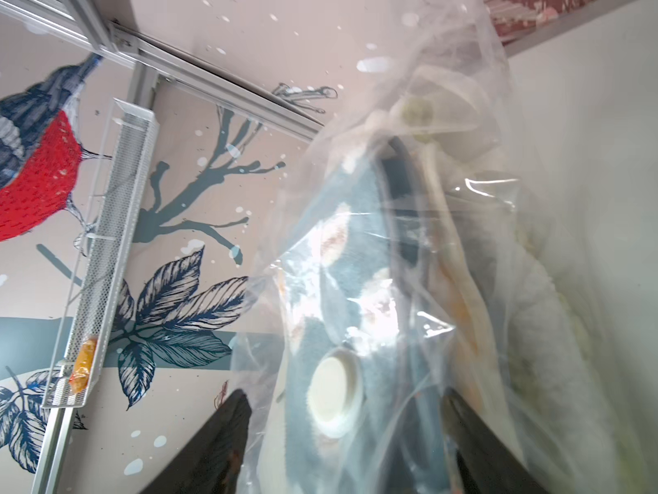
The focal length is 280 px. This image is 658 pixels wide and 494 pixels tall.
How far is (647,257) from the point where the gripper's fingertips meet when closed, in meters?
0.189

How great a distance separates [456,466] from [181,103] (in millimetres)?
648

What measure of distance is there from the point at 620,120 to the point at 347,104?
1.377ft

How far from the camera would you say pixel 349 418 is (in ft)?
0.382

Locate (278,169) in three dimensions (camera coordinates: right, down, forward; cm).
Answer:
(-11.4, -16.5, 63.8)

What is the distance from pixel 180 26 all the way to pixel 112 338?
53.3cm

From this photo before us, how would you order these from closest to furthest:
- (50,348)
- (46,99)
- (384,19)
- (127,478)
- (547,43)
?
(547,43), (384,19), (46,99), (50,348), (127,478)

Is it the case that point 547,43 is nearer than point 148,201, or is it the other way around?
point 547,43

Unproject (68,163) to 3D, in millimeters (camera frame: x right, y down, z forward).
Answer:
(-447, -135, 493)

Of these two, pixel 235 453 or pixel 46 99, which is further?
pixel 46 99

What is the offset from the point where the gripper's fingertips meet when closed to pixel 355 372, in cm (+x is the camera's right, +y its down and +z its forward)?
(0.8, 0.3, 2.9)

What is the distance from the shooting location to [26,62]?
0.454m

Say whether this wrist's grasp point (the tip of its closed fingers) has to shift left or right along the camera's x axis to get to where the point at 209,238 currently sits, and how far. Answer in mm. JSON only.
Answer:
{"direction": "left", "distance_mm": 256}

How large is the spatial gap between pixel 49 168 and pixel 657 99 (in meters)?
0.744

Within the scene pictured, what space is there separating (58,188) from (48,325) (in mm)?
228

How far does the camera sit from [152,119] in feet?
1.495

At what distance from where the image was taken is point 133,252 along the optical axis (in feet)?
1.800

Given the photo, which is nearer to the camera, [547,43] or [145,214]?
[547,43]

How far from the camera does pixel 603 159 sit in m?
0.174

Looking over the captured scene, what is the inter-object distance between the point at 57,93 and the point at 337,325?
2.044 feet

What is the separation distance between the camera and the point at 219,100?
562 millimetres

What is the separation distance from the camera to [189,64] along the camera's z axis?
20.10 inches

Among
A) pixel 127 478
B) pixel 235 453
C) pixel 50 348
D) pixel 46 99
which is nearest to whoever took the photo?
pixel 235 453

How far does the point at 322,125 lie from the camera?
0.637 metres

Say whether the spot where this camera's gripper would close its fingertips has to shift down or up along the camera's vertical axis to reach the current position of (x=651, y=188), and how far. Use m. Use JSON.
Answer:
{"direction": "up", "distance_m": 0.081}

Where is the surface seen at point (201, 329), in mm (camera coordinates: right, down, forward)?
(-277, 168, 615)

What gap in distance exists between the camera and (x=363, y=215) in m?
0.147
